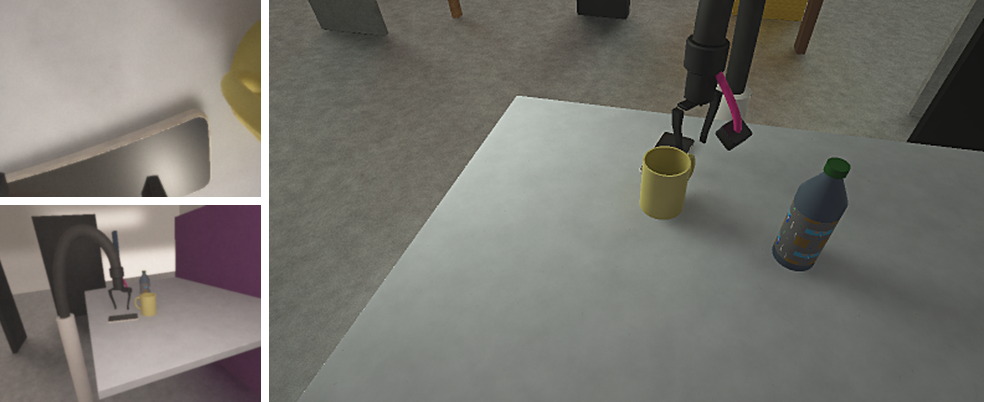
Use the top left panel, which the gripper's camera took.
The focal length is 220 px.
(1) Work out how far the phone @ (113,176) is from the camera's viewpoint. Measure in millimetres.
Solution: I'd say 131 millimeters.
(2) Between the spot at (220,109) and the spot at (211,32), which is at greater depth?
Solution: That would be the spot at (220,109).
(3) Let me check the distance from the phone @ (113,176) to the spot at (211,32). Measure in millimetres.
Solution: Roughly 102 millimeters.
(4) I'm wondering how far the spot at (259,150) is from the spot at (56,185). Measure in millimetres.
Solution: Best guess: 167 millimeters.
